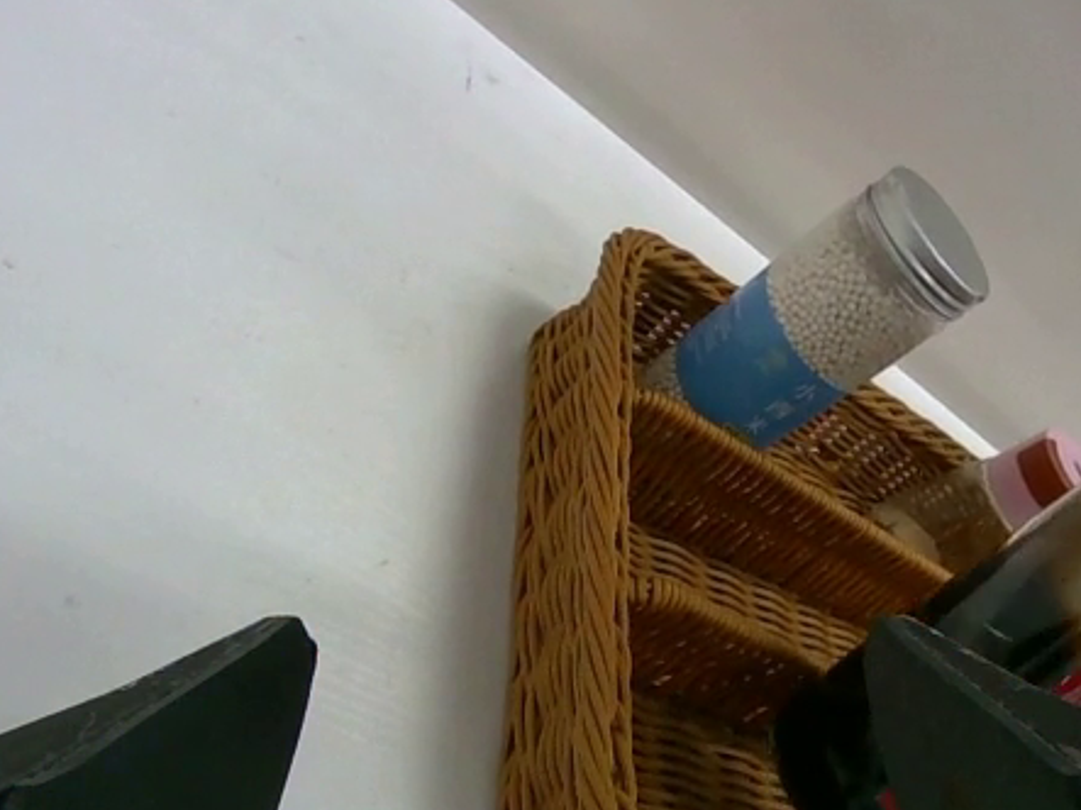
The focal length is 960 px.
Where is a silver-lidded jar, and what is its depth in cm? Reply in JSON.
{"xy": [884, 274], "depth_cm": 32.6}
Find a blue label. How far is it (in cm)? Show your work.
Pixel: (743, 374)
Edge pixels: (712, 314), (787, 430)
Size in pixels = √((787 − 712)² + (430 − 314)²) = 138 px
True size ≈ 5.4 cm
Distance = focal length × true size ÷ size in pixels = 960 × 5.4 ÷ 138 = 37.6 cm
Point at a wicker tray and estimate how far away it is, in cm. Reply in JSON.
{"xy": [628, 664], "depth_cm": 27.0}
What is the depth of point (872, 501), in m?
0.517
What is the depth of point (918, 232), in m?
0.322
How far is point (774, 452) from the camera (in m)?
0.481
